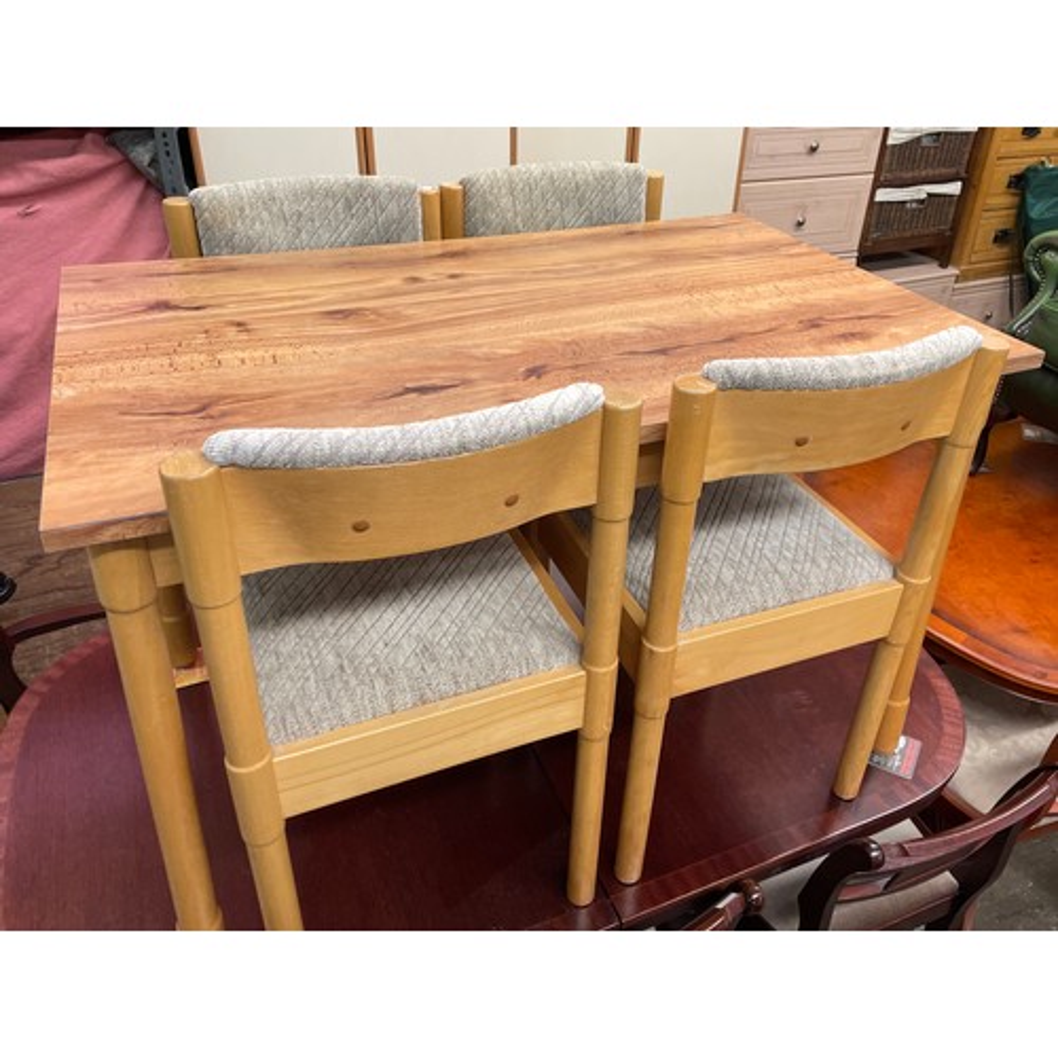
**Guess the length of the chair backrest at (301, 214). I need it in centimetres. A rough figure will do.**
Roughly 46 centimeters

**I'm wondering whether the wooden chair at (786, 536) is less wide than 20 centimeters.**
No

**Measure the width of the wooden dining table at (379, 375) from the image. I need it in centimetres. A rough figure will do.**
Roughly 114 centimeters

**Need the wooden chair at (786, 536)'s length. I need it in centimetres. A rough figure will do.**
Roughly 81 centimeters

